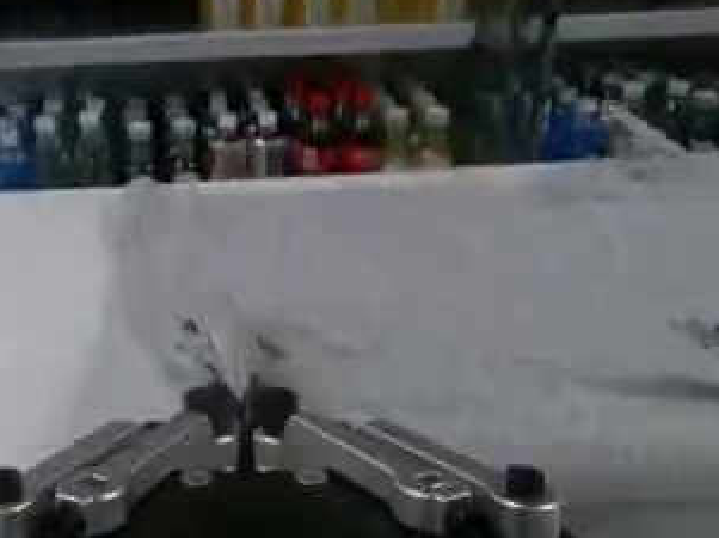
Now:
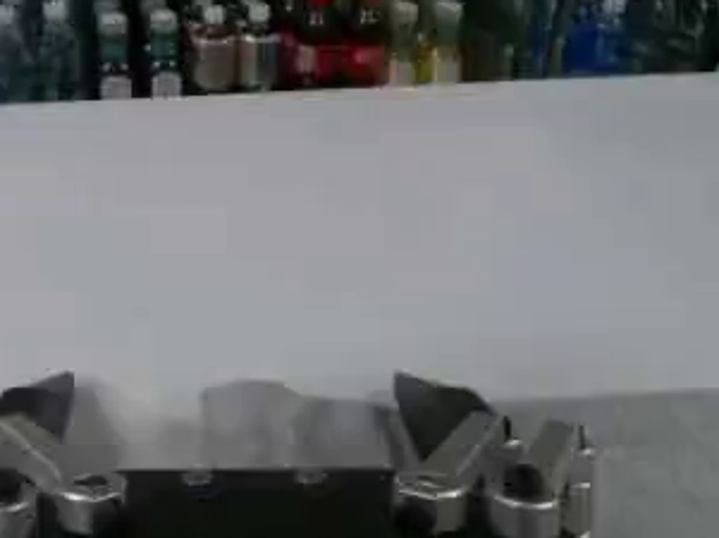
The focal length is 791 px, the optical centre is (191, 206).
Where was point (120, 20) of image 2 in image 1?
[146, 127]
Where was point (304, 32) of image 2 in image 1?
[308, 136]
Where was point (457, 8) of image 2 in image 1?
[444, 112]
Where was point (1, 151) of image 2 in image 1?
[50, 217]
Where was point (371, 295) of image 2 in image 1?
[298, 302]
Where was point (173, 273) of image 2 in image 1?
[166, 290]
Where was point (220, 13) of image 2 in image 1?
[234, 120]
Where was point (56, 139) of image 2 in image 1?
[89, 209]
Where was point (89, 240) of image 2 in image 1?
[111, 271]
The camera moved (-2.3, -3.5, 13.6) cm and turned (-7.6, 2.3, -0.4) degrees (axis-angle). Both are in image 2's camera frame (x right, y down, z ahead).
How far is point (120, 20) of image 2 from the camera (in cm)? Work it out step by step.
Same point in image 1: (146, 127)
Lens distortion: small
With the camera's turn undone = (146, 127) rotated by (7.6, -2.3, 0.4) degrees = (114, 18)
Disparity in x = 114 - 120 = -6 px, too small to triangulate
Depth ≈ 112.8 cm
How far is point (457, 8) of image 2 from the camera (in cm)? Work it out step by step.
Same point in image 1: (444, 112)
Lens distortion: small
With the camera's turn undone = (444, 112) rotated by (7.6, -2.3, 0.4) degrees = (416, 7)
Disparity in x = 416 - 457 = -41 px
Pixels from centre = 416 - 191 = 225 px
Depth = (focal length * move right - pixels from centre * move ahead) / disparity = (791 * (-2.3) - 225 * 13.6) / (-41) = (-1819.3 - 3060) / (-41) = -4879.3 / (-41) = 119.0 cm
